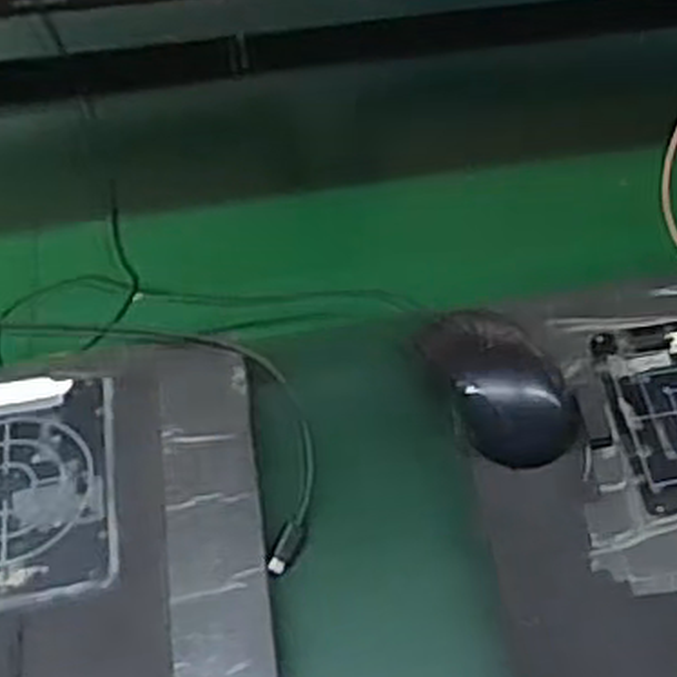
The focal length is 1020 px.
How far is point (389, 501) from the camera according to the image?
1.873 ft

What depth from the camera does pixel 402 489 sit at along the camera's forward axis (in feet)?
1.879

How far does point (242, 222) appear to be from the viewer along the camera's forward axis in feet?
2.861

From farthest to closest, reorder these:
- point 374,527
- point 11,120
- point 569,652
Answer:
1. point 11,120
2. point 374,527
3. point 569,652

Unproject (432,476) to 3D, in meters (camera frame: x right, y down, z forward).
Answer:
(0.054, 0.079, 0.572)

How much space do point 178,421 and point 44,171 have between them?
1.217ft

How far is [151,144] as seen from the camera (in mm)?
897

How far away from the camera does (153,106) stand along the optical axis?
34.82 inches

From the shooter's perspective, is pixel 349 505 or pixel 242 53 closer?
pixel 349 505

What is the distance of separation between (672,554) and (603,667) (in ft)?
0.233

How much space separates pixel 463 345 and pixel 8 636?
0.282 m

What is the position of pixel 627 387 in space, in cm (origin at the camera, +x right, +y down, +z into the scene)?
(17.0, 2.9, 58.3)

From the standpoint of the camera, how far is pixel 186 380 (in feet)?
1.997

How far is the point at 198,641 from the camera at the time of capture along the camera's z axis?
50.9 centimetres

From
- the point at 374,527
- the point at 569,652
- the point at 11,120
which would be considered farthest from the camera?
the point at 11,120

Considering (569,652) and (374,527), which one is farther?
(374,527)

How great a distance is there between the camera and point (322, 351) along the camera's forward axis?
61.8 cm

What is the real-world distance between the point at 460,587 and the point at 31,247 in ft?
1.362

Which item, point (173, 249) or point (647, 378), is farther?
point (173, 249)

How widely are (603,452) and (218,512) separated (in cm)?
21.4

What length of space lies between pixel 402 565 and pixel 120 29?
0.507 m

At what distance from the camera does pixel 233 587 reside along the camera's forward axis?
1.730 feet

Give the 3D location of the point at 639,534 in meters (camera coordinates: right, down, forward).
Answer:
(0.160, 0.105, 0.521)
